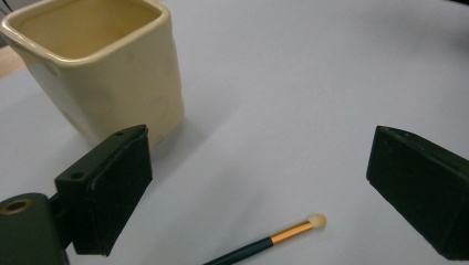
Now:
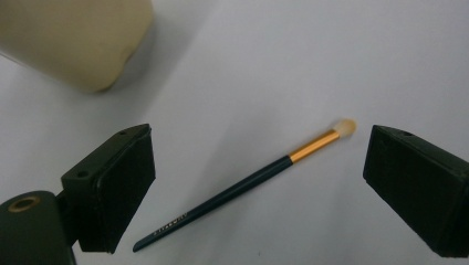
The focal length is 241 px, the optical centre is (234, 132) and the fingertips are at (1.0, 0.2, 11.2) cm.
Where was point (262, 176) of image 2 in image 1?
[243, 253]
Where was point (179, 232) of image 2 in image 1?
out of view
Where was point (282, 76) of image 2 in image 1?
[271, 173]
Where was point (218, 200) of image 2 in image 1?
out of view
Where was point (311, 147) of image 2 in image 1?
[289, 232]
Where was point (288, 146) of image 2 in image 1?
[270, 229]
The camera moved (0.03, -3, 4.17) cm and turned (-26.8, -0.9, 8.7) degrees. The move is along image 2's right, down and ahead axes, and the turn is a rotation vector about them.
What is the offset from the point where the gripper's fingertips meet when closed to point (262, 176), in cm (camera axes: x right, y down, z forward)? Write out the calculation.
Match in image 1: (243, 253)
Lens distortion: small
Without the rotation = (243, 253) rotated by (26.8, 0.9, -8.7) degrees = (254, 129)
Disparity in y = 129 − 176 = -47 px
Pixels from centre = 129 − 132 = -3 px
Depth = (focal length × move down − pixels from centre × move ahead) / disparity = (241 × (-3) − (-3) × 4.17) / (-47) = (-723 − (-12.51)) / (-47) = -710.49 / (-47) = 15.1 cm
Right of the camera = (x − centre x) × depth / focal length = (262 − 234) × 15.1 / 241 = 1.8 cm
Down from the camera = (y − centre y) × depth / focal length = (176 − 132) × 15.1 / 241 = 2.8 cm
Offset = (right, down, depth) − fingertips = (1.8, 2.8, 15.1) − (1.0, 0.2, 11.2) = (0.8, 2.6, 3.9) cm
Would closing now pinch that exact spot? no
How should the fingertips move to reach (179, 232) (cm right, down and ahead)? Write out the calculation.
Match in image 1: out of view, so can't triangulate
Depth ≈ 15.0 cm
Right of the camera = (x − centre x) × depth / focal length = (179 − 234) × 15.0 / 241 = -3.4 cm
Down from the camera = (y − centre y) × depth / focal length = (232 − 132) × 15.0 / 241 = 6.2 cm
Offset = (right, down, depth) − fingertips = (-3.4, 6.2, 15.0) − (1.0, 0.2, 11.2) = (-4.4, 6.0, 3.8) cm
Would closing now pinch that exact spot? no
